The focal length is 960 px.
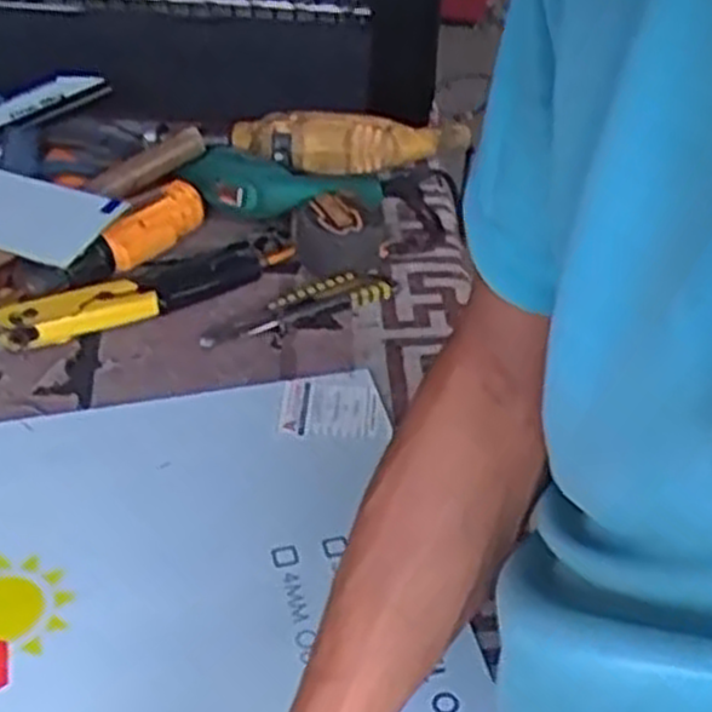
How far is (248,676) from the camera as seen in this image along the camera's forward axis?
1.930 ft

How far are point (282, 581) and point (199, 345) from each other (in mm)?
251

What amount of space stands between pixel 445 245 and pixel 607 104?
689mm

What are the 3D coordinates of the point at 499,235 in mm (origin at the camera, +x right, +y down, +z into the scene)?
(54, -45, 365)

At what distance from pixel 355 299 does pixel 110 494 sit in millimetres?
288

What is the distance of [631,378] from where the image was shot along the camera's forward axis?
26.1cm

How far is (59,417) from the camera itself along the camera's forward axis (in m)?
0.739

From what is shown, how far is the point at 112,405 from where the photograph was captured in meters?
0.762

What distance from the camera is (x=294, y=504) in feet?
2.251

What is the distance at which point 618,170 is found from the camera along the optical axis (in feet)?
0.821

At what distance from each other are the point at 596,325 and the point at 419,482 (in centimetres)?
16.0

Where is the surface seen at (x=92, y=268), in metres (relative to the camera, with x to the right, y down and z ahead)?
(-0.230, -0.076, 0.844)

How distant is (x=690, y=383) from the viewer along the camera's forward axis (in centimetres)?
23.3

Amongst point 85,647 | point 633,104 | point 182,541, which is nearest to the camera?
point 633,104

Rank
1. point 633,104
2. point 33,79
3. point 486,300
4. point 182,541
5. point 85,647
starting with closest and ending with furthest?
point 633,104
point 486,300
point 85,647
point 182,541
point 33,79

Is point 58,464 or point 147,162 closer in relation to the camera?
point 58,464

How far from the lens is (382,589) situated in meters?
0.419

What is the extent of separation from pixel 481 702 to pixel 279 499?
0.681ft

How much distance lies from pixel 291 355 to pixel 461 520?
0.419m

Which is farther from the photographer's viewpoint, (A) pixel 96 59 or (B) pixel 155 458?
(A) pixel 96 59

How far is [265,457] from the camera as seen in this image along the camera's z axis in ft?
2.379

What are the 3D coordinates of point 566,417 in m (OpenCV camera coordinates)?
(0.069, 0.020, 0.315)
